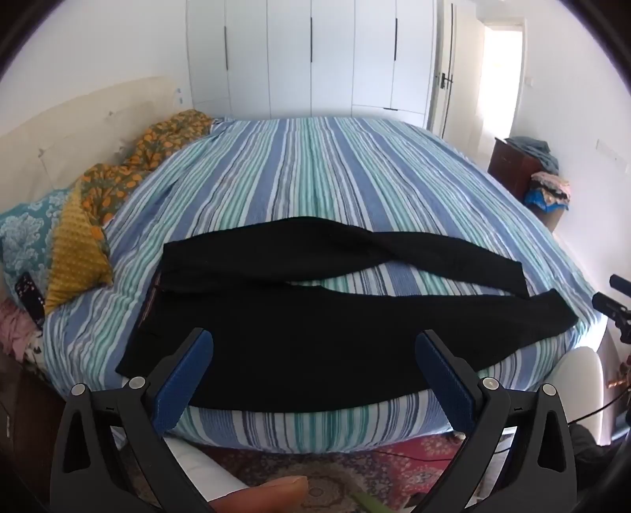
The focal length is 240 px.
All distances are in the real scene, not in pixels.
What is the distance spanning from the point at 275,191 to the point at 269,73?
184.0 cm

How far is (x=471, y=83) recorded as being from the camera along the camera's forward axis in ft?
6.084

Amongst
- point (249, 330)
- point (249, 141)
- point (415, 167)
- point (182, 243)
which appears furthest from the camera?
point (249, 141)

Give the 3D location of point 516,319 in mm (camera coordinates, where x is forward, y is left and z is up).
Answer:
(342, -400, -115)

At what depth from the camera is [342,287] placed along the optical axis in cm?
44.0

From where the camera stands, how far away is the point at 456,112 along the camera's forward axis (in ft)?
7.043

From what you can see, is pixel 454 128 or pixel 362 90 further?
pixel 454 128

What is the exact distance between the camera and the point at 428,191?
708 millimetres

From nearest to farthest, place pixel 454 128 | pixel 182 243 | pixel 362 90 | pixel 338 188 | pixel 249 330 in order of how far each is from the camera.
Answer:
pixel 249 330 → pixel 182 243 → pixel 338 188 → pixel 362 90 → pixel 454 128

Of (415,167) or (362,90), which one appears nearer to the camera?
(415,167)

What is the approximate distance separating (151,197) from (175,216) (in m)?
0.142

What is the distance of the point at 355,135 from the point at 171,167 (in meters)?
0.904

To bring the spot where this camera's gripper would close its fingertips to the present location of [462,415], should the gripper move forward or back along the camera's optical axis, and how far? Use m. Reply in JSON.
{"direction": "back", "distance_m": 0.072}

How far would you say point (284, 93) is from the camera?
187.7cm

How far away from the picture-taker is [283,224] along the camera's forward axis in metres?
0.568

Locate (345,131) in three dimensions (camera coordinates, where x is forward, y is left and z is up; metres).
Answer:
(1.210, -0.187, 0.719)

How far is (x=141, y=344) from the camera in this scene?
0.317 meters

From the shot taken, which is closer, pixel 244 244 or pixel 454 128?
pixel 244 244

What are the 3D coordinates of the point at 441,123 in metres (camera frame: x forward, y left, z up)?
(2.204, -1.502, 1.586)

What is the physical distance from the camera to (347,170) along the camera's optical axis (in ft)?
2.641

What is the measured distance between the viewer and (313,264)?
46.8 centimetres

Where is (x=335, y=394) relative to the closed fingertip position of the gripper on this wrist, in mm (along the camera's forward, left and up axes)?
(152, -30, -140)

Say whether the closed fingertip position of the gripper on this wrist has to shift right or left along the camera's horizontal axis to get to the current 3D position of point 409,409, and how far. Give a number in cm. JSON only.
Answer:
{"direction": "right", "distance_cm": 13.2}

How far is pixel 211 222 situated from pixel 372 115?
216.6cm

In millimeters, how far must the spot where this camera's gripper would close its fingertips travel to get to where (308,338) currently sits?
234

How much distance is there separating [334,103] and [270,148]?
1.437 meters

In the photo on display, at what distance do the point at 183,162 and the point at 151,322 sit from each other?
2.289ft
